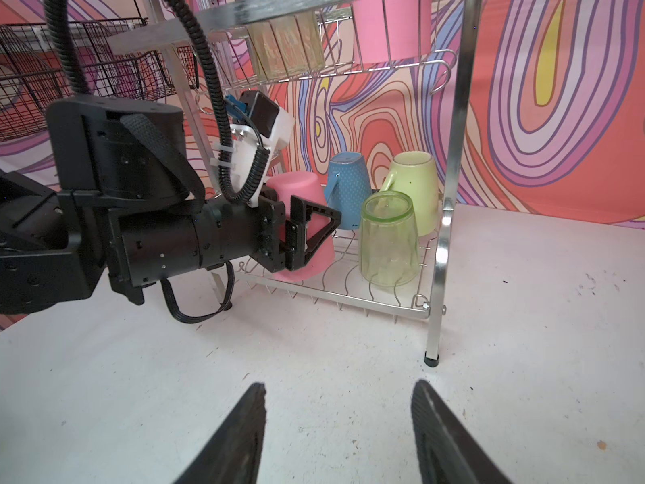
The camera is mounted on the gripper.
Operator: What's the lateral misalignment of the dish rack located at x=159, y=34 relative to the jaws? In inches, please.
Robot: Left by 5.4 inches
Operator: How far is it from the fingertips to the pink cup located at x=375, y=17? In inches, please.
Robot: Roughly 10.2 inches
Operator: If I wanted my jaws lined up with the pale-green mug located at x=412, y=177, how far would I slide sideways? In inches, please.
Robot: Right by 4.5 inches
Operator: Would you say the end effector should go up or down, in its camera view, to point directly at the dish rack located at x=159, y=34?
Robot: Up
Operator: Along the gripper's pointing direction, would the dish rack located at x=159, y=34 lie beyond a 20 inches advance?
Robot: No
Operator: fingertips to the pale-green mug located at x=412, y=177, forward component along the approach axis only? In inches, please.
Robot: Roughly 12.2 inches
